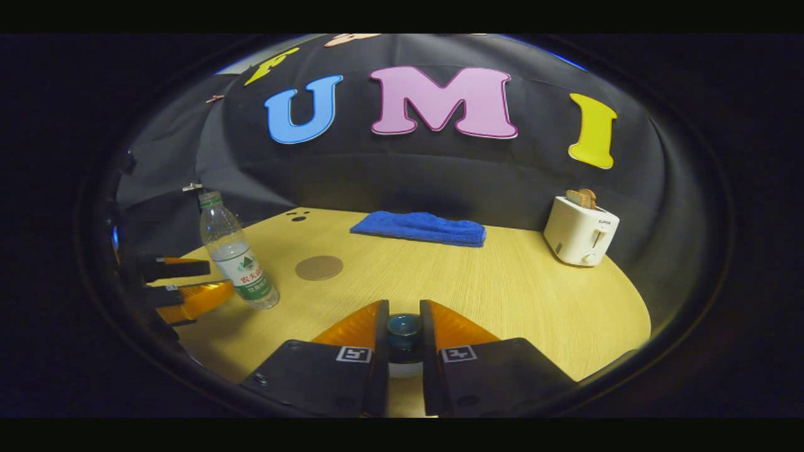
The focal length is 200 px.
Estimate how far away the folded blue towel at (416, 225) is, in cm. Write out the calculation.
Physical size ≈ 39.4 cm
Edge pixels: (362, 219), (486, 234)
Size in pixels = √((486 - 362)² + (234 - 219)²) = 125 px
Depth = focal length × physical size / size in pixels = 200 × 39.4 / 125 = 63.0 cm
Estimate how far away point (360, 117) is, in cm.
50.2
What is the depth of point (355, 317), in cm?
11.3
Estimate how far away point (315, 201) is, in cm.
74.4
